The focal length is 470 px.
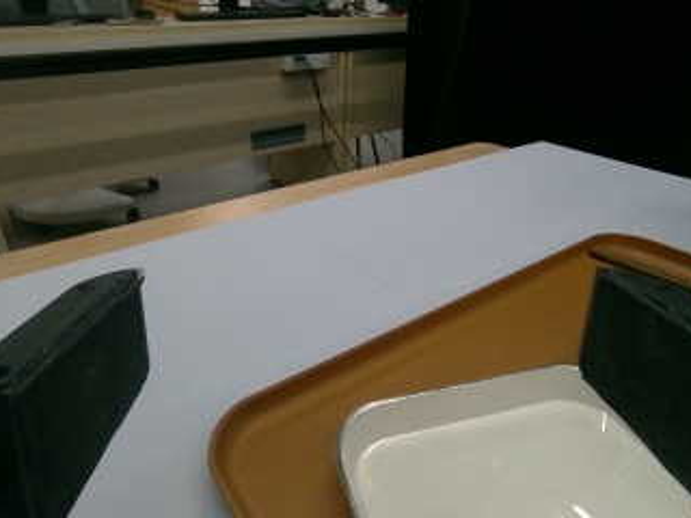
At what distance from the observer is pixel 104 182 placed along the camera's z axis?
1297 millimetres

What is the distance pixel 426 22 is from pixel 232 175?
4.088 ft

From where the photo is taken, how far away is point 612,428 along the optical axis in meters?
0.236

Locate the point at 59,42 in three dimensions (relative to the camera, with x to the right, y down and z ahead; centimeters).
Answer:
(-66.8, -50.8, 104.0)

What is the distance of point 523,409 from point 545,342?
0.211ft

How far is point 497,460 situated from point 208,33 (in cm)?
127.1

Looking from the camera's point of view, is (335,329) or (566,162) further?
(566,162)

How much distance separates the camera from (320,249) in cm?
39.7

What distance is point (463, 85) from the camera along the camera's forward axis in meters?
1.406

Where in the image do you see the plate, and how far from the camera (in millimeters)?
(502, 462), 216 millimeters

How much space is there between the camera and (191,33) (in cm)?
118.8

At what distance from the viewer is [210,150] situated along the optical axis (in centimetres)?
144.5

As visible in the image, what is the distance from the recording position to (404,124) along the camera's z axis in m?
1.549

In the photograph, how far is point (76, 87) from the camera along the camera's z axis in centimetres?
114.5

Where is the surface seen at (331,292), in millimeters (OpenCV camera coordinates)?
(-11, 24, 340)

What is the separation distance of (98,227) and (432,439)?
1815 mm

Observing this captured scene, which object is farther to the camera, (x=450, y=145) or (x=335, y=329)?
(x=450, y=145)

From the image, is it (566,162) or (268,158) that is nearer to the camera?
(566,162)
